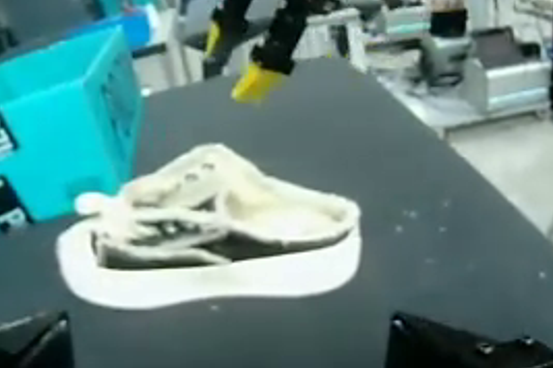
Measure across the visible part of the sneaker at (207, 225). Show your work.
Actual size ≈ 12.4 cm
Edges: (201, 147), (213, 296)
Size in pixels = √((213 - 201)² + (296 - 147)²) = 149 px
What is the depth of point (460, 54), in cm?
216.3
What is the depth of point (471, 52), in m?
1.91
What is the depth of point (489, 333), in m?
0.25
